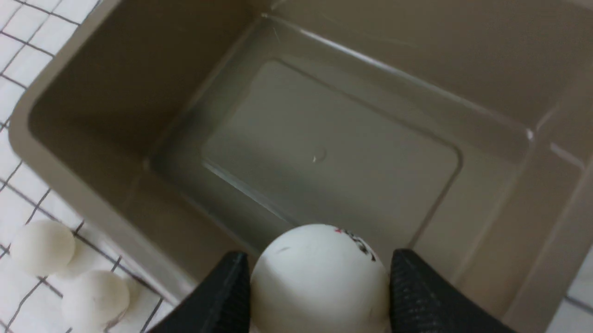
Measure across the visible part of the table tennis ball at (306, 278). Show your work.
True size ≈ 3.7 cm
Edges: (251, 278), (387, 278)
Apparent size = 387 - 251 = 136 px
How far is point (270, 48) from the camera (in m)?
0.345
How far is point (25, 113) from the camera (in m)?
0.258
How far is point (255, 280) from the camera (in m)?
0.112
